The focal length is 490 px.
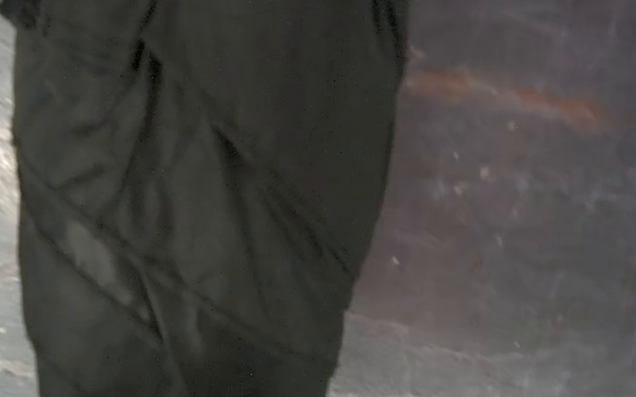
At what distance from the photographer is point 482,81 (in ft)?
0.444

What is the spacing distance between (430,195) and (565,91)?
4.0cm

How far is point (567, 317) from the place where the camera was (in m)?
0.157

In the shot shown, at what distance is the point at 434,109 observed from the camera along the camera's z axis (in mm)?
135

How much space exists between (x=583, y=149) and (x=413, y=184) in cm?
4.3

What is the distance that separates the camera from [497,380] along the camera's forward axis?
6.22 inches

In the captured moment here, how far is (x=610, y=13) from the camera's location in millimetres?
138

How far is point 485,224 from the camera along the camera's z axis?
14.5cm

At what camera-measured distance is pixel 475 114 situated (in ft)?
0.450

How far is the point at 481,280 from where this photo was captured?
0.149 metres

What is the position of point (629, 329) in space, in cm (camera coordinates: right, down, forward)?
(8.2, 3.3, 16.2)

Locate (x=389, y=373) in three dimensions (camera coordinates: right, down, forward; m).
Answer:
(0.018, 0.046, 0.151)

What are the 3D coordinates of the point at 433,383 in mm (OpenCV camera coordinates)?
(31, 49, 154)

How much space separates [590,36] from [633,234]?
0.051 meters

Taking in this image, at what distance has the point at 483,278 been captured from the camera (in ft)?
0.489
